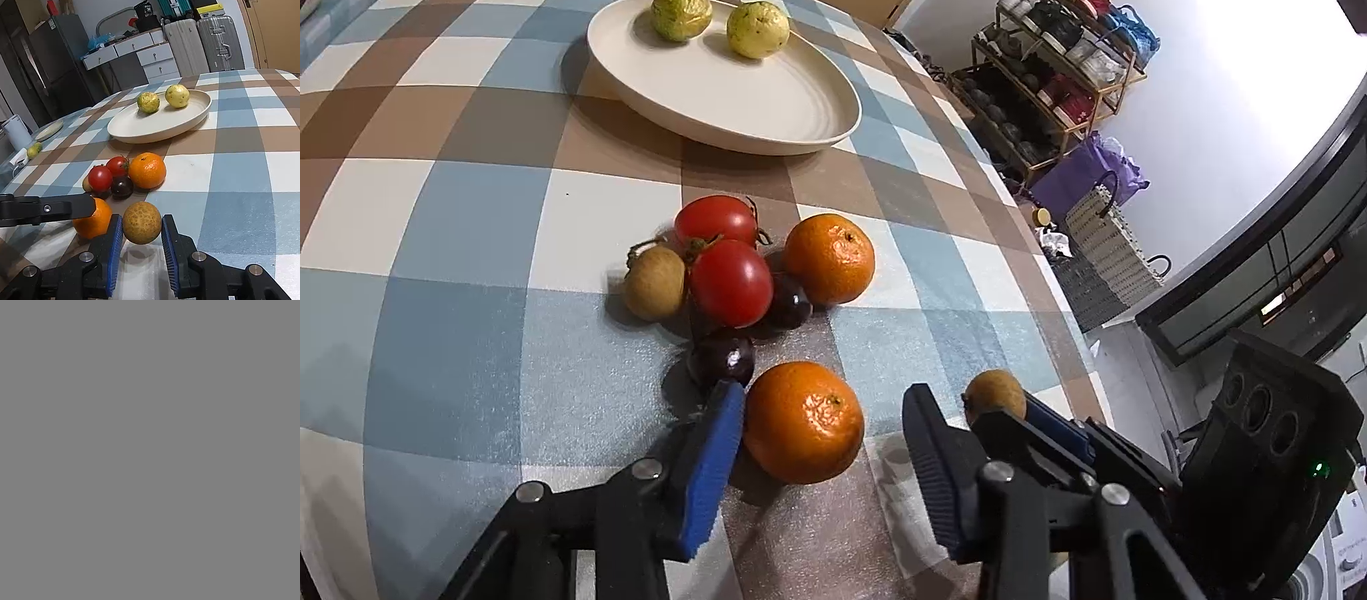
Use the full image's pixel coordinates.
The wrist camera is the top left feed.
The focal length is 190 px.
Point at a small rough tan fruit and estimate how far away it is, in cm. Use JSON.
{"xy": [141, 219], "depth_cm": 10.7}
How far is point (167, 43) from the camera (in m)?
1.536
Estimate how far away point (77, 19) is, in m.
1.822
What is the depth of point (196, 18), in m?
1.336
